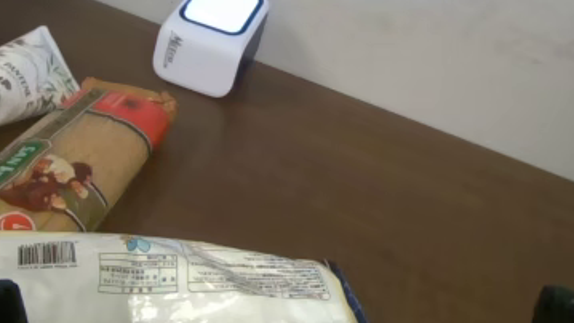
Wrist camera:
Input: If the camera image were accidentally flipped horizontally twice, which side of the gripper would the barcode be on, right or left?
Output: Left.
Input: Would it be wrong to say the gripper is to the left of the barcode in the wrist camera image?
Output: Yes.
